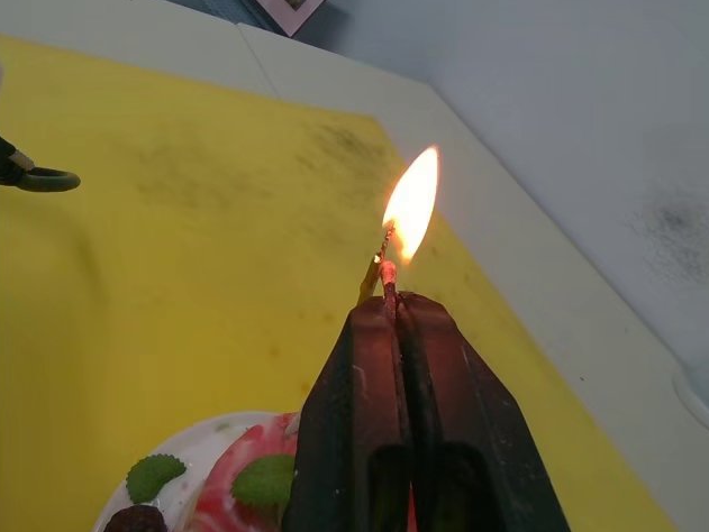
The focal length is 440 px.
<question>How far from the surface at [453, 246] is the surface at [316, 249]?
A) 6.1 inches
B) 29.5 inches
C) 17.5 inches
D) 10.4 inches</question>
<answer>A</answer>
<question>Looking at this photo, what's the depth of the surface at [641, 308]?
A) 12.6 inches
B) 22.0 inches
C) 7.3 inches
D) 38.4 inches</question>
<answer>B</answer>
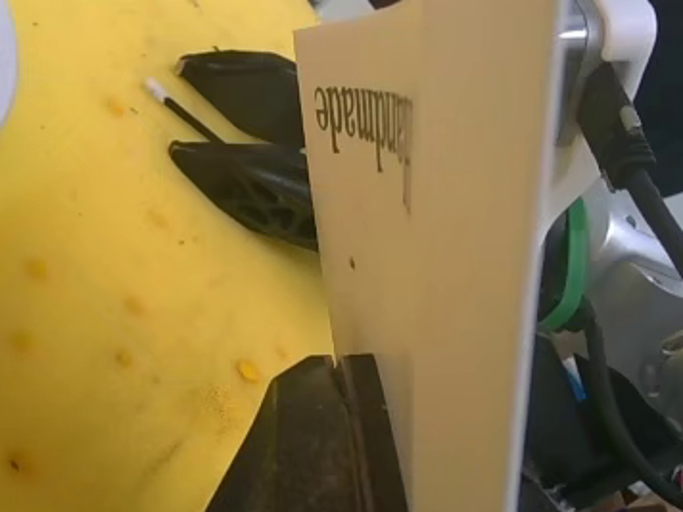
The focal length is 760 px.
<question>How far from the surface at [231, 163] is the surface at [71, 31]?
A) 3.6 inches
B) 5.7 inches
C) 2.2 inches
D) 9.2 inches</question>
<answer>C</answer>
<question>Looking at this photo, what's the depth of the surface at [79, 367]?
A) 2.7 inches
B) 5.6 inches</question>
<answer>B</answer>
